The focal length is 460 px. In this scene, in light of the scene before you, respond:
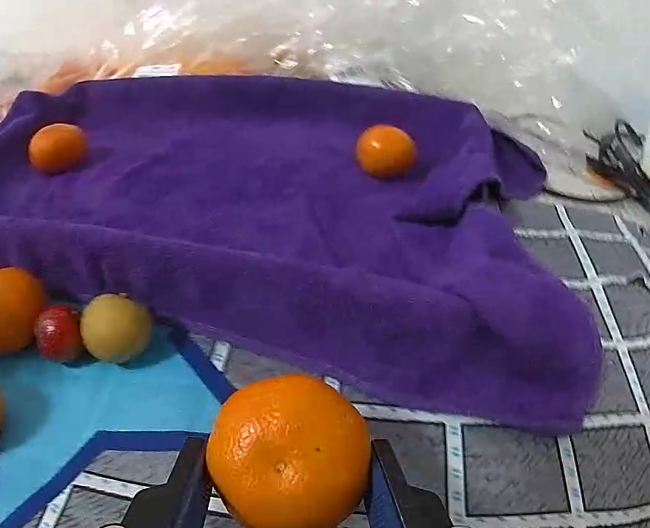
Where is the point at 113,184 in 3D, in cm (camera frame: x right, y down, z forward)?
(-12.8, -5.2, 25.6)

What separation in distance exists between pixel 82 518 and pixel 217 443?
64mm

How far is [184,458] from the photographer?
9.4 centimetres

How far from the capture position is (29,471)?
0.396 feet

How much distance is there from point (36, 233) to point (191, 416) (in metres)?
0.106

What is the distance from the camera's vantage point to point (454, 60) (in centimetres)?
35.1

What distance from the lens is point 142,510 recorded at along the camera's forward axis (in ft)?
0.241

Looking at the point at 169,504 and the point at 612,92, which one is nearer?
the point at 169,504

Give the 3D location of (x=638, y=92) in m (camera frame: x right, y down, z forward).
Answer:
(0.348, -0.205, 0.394)

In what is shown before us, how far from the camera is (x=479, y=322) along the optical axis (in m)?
0.136

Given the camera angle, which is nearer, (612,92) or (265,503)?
(265,503)

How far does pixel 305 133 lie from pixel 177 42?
18.9cm

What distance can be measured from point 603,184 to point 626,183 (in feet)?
0.087

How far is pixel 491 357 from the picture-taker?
0.452 feet

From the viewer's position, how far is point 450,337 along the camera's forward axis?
139 millimetres

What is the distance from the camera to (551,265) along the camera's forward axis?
21.1 cm

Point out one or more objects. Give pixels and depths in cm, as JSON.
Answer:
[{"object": "orange mandarin", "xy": [288, 457], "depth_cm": 9.1}, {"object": "blue star mat", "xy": [87, 409], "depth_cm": 14.4}, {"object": "red fruit", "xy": [57, 333], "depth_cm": 15.1}, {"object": "yellow-green fruit", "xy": [116, 328], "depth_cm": 15.1}, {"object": "grey checked cloth", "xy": [611, 498], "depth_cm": 11.7}, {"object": "purple towel", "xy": [242, 217], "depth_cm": 22.7}]
